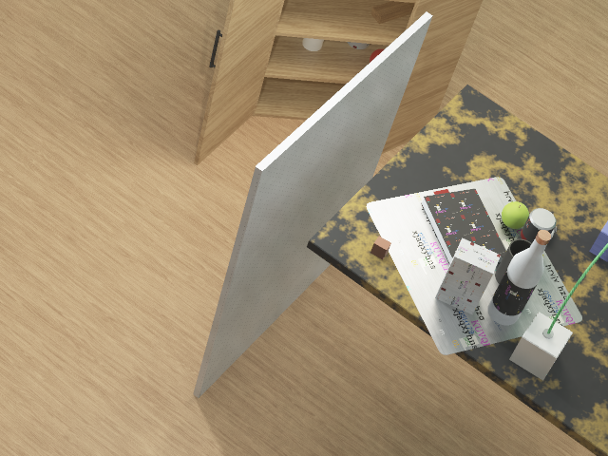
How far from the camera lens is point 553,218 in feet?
11.767

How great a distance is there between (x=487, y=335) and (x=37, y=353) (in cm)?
141.5

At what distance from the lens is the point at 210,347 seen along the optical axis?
160.81 inches

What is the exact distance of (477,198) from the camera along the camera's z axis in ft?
12.158

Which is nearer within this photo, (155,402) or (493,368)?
(493,368)

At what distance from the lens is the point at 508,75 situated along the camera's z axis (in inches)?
210.15

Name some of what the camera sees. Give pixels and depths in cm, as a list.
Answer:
- bottle (519,282): 339.1 cm
- block (380,247): 353.8 cm

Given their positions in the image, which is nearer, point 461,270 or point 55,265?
point 461,270

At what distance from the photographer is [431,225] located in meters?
3.657

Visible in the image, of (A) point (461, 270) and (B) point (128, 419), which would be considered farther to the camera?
(B) point (128, 419)

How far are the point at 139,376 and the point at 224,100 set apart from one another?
0.920m

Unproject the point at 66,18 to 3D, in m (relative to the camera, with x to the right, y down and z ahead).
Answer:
(-0.799, -0.703, 5.077)

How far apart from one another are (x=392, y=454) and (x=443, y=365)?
1.188 ft

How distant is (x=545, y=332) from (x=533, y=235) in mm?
288

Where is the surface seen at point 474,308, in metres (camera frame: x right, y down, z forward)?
(0.395, 0.186, 3.498)

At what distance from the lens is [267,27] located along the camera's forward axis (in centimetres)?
459.2

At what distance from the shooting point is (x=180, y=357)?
4.357 metres

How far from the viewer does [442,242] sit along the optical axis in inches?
142.44
